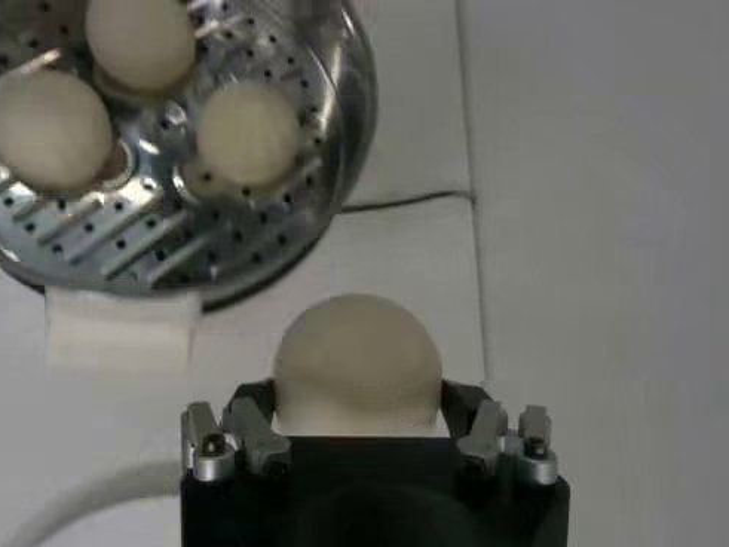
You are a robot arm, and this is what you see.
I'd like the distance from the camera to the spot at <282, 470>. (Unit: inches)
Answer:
5.7 in
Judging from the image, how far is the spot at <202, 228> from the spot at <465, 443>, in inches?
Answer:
10.2 in
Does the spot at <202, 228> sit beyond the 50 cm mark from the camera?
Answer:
Nope
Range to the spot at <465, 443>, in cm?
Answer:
16.0 cm
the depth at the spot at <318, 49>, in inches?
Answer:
15.4 in
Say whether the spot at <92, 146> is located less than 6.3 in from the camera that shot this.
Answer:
Nope
